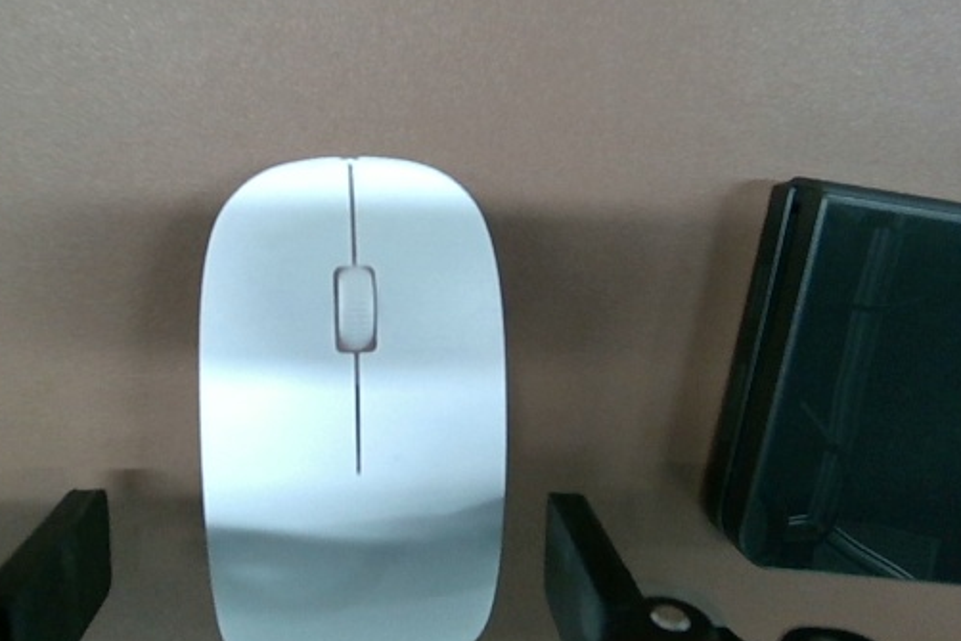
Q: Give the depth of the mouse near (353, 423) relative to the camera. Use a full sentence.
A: Judging by eye, the mouse near (353, 423) is 14.0 centimetres from the camera.
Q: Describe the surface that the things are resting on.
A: They rest on a plain, smooth, brownish-tan surface.
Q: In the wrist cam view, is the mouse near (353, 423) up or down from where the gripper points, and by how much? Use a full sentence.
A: In the eye-in-hand camera, the up/down gap between the gripper's aim and the mouse near (353, 423) is 2.8 centimetres up.
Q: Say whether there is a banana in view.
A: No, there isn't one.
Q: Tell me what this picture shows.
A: A white computer mouse with a scroll wheel lies between two black gripper fingers, with a glossy black rectangular object partly in view on the right.
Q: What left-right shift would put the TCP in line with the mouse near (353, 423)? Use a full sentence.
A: Laterally, the mouse near (353, 423) lies away from the gripper tips by 0.6 centimetres to the right.
